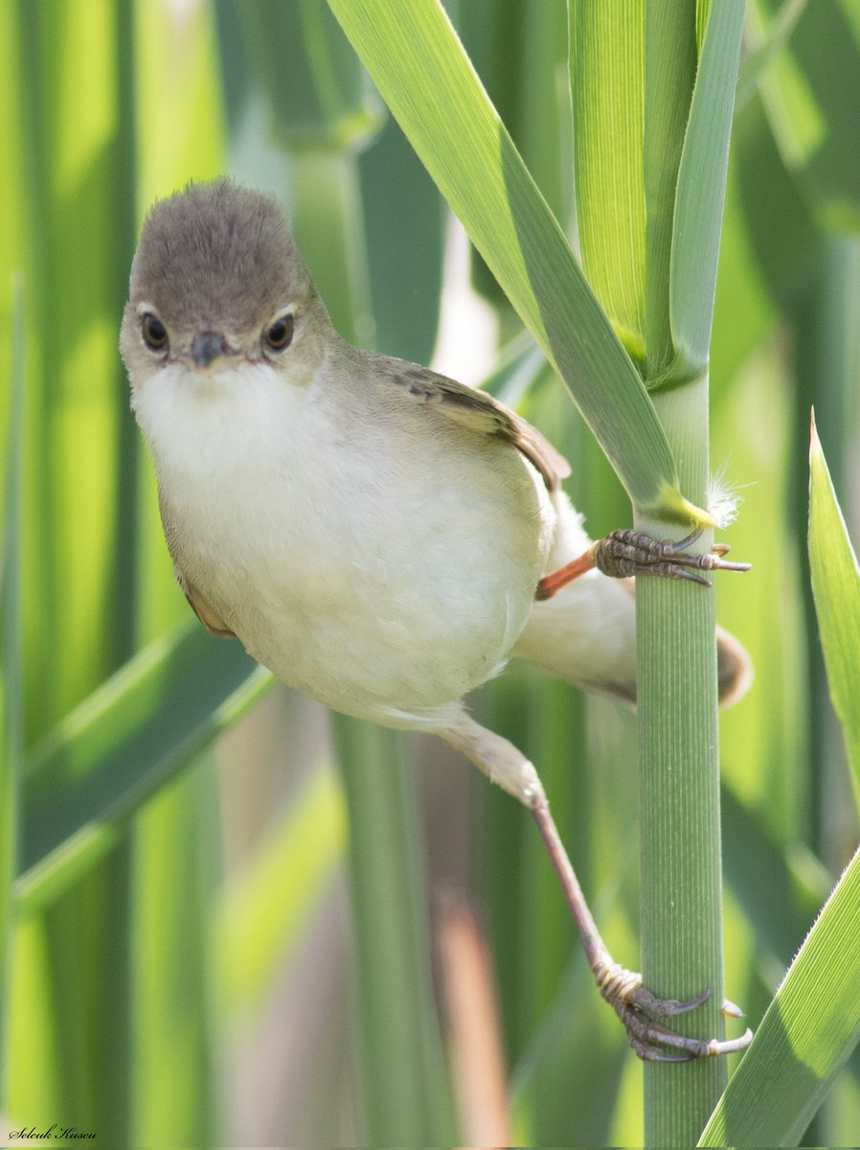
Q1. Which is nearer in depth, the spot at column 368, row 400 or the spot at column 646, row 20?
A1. That would be the spot at column 646, row 20.

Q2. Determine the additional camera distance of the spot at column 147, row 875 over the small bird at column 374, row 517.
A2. 4.7 cm behind.

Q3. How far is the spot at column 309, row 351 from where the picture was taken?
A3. I'd estimate 18.7 cm.

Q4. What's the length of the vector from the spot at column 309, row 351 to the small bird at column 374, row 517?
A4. Close to 1.7 cm.

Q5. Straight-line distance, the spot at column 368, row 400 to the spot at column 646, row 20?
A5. That's roughly 5.1 cm.

